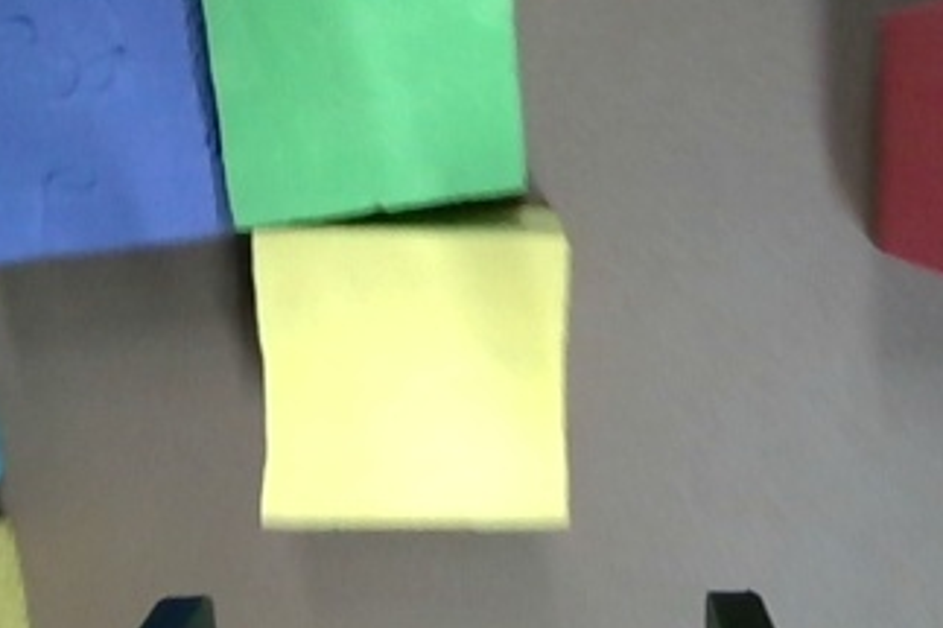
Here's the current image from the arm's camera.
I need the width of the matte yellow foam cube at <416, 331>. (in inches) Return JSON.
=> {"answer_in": 2.4}
